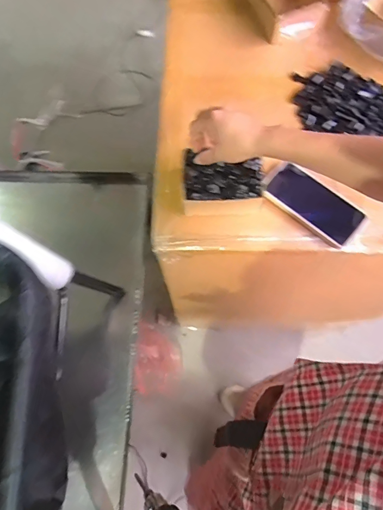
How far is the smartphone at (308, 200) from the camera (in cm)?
62.1
